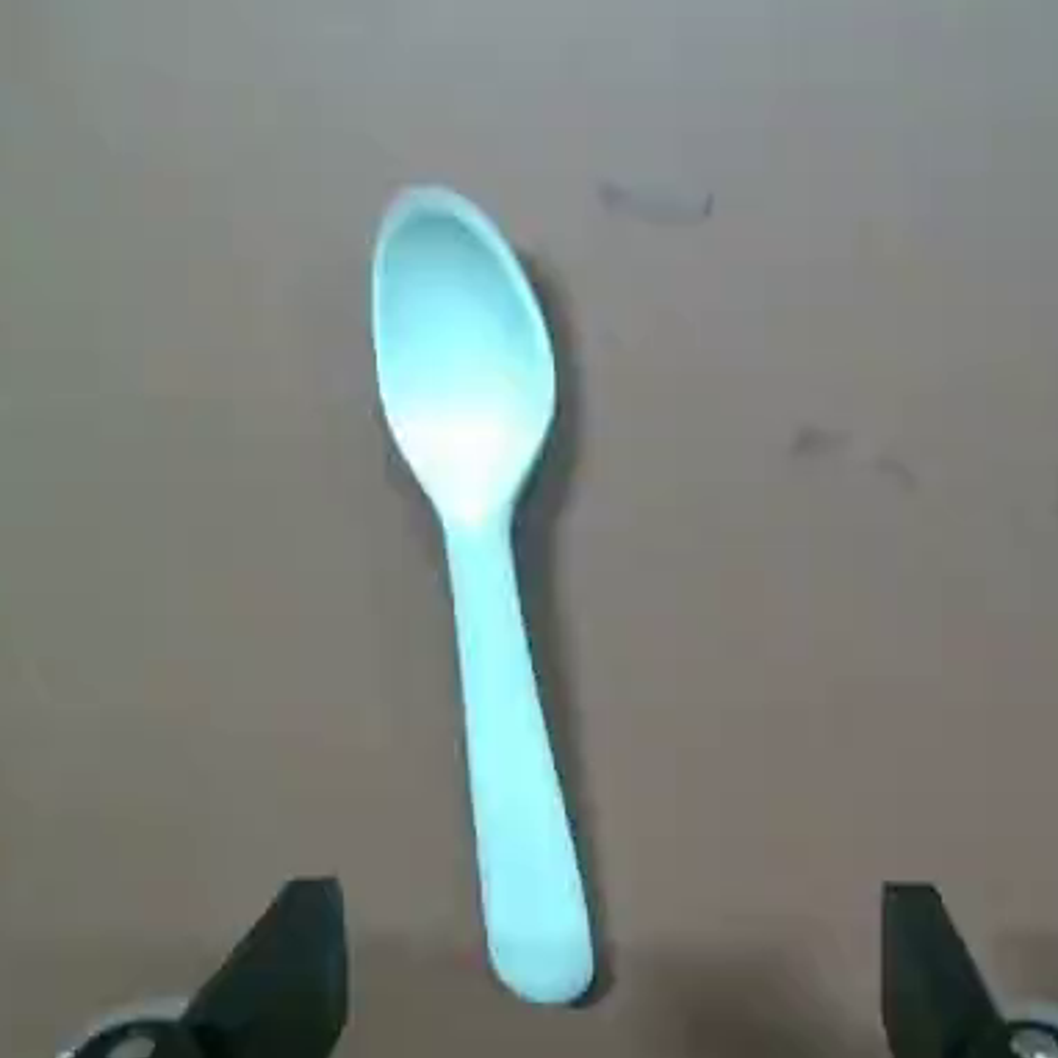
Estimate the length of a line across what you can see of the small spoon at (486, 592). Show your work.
Physical size ≈ 15.4 cm
Edges: (449, 193), (525, 998)
Apparent size = √((525 - 449)² + (998 - 193)²) = 809 px
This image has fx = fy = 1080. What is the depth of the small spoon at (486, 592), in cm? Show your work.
Distance = focal length · physical size / apparent size = 1080 · 15.4 / 809 = 20.6 cm
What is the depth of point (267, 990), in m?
0.116
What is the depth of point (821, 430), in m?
0.174
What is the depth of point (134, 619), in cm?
23.5
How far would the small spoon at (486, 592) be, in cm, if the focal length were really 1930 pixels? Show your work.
Distance = focal length · physical size / apparent size = 1930 · 15.4 / 809 = 36.7 cm
